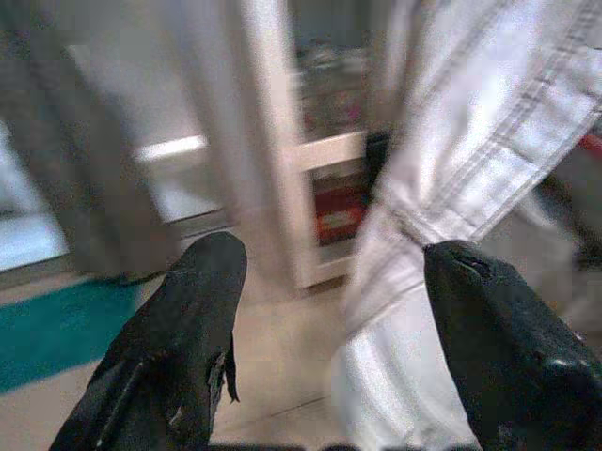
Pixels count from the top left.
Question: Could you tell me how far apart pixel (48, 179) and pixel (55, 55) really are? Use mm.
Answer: 267 millimeters

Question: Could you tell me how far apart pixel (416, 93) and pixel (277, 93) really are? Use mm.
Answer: 457 millimeters

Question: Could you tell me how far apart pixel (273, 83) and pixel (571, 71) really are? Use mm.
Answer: 526 millimeters

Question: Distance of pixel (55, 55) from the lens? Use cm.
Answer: 80.6 centimeters

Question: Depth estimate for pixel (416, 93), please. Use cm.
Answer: 28.0 centimeters

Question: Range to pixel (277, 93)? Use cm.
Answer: 69.4 centimeters

